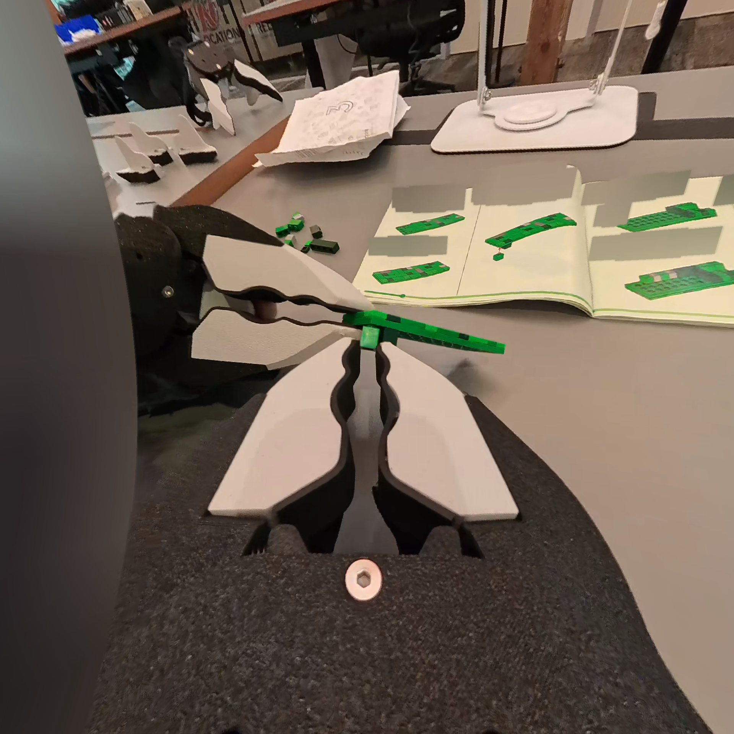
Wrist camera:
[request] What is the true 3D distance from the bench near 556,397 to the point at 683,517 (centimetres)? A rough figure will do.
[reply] 8cm
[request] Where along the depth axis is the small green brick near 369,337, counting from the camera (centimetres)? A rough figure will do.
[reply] 14cm
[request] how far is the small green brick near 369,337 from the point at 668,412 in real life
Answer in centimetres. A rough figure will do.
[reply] 17cm
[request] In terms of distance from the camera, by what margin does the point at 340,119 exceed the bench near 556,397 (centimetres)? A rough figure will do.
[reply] 23cm
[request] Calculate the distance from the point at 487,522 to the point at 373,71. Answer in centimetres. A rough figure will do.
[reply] 375cm
